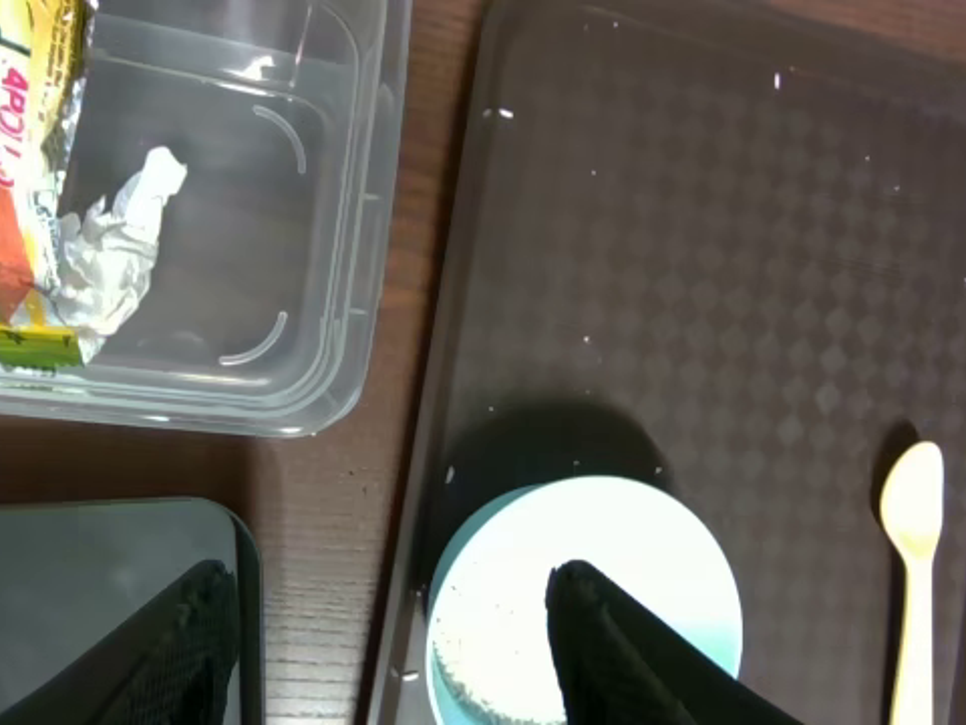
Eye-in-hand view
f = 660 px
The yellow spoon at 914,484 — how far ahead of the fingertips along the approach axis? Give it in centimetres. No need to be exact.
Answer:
The fingertips would draw even with the yellow spoon at 914,484 after a forward move of 17 cm.
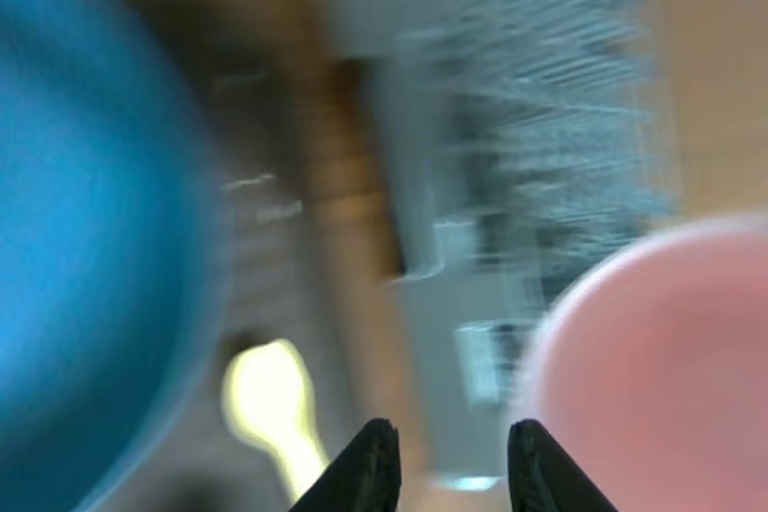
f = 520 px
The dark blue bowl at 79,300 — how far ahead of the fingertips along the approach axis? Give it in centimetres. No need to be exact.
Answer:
The fingertips would draw even with the dark blue bowl at 79,300 after a forward move of 10 cm.
